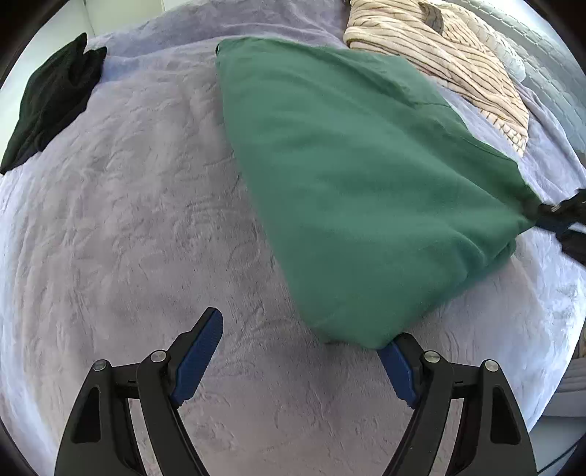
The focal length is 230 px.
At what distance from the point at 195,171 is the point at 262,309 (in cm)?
13.8

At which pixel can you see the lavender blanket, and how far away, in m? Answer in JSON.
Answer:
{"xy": [128, 204], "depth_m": 0.171}

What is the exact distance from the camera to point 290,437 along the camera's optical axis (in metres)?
0.118

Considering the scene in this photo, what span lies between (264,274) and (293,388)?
85mm

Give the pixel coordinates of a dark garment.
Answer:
(51, 98)

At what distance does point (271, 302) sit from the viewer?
0.156 meters

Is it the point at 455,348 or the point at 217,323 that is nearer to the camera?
the point at 217,323

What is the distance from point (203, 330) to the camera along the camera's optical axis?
0.089 m

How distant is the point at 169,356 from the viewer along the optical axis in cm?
7.0

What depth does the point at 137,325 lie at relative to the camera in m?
0.134

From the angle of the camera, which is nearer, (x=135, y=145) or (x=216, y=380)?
(x=216, y=380)

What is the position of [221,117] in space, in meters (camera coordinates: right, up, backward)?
(-0.080, 0.147, -0.211)

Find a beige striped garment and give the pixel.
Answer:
(439,55)

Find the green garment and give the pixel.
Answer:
(359, 190)

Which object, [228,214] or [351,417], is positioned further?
[228,214]

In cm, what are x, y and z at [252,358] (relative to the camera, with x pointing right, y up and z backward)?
(-2.8, -7.4, -14.0)

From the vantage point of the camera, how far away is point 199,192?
17.9 cm

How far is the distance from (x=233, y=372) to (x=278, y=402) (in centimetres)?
3.8

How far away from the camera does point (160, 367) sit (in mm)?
63

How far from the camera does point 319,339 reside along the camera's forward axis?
0.148m

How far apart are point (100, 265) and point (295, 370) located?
0.187 meters
